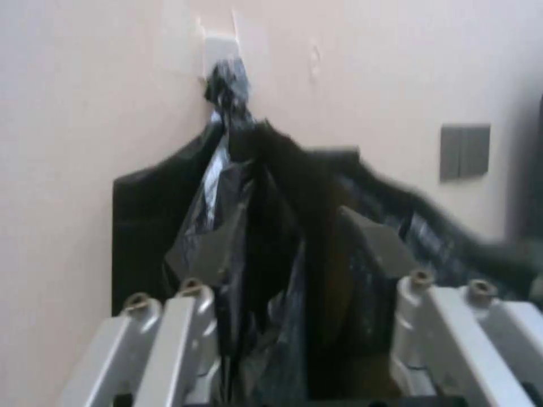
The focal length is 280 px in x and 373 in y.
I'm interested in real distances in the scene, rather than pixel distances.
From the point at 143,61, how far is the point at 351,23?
0.328m

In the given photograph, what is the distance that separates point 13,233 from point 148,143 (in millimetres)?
162

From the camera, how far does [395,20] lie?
49.2 centimetres

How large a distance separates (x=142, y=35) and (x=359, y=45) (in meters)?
0.339

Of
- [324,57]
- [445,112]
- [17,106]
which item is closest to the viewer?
[17,106]

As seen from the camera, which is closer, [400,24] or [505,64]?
[400,24]

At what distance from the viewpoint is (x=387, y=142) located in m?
0.510

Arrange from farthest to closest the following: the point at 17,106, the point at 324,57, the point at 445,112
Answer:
the point at 445,112
the point at 324,57
the point at 17,106

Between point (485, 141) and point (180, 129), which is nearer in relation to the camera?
point (180, 129)

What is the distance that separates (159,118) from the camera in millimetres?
351

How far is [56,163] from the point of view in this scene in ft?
1.026

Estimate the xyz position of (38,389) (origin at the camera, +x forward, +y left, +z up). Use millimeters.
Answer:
(329, 281, -166)

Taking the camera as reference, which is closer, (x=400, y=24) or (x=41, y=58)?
(x=41, y=58)

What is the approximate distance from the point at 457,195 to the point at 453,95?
16.5 centimetres

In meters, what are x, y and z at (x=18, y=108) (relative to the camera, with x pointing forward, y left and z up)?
(0.294, 0.272, 0.079)

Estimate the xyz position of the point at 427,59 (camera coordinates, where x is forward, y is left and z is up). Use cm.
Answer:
(53.6, -30.8, 21.8)

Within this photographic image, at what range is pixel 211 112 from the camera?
374 mm

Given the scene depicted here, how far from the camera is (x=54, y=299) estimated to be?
0.326 metres

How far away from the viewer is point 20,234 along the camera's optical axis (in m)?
0.306

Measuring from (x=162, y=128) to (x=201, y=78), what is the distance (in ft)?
0.235

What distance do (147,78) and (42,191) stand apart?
0.154 meters

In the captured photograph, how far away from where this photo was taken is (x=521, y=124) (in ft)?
2.309

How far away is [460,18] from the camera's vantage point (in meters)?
0.563
